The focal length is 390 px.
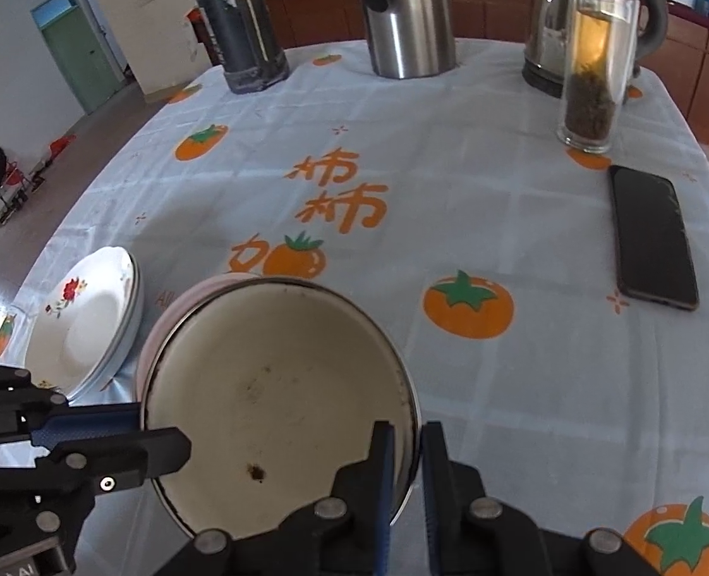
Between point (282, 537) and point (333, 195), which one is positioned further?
point (333, 195)

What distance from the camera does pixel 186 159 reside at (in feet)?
1.670

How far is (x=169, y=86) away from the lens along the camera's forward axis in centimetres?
332.1

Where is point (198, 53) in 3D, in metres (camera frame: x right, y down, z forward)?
(-1.270, -1.869, 2.474)

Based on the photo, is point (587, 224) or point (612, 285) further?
point (587, 224)

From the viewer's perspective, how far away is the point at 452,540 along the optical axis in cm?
6.7

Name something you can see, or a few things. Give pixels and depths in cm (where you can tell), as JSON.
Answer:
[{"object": "cream bowl", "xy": [282, 398], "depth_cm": 15.9}, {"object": "electric kettle", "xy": [549, 14]}]

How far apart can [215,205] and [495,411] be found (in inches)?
14.06

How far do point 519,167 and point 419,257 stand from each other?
15.0 centimetres

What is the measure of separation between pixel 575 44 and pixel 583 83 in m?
0.043

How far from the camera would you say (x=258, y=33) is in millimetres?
516

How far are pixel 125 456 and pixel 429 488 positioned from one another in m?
0.098

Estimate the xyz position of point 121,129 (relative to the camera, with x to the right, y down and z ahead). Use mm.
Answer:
(-2490, -1727, 3319)

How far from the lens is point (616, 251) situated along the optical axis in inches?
10.23

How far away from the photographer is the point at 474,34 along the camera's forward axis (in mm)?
1754

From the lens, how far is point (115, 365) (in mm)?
286

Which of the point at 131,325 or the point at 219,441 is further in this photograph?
the point at 131,325

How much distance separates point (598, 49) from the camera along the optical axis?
25.6cm
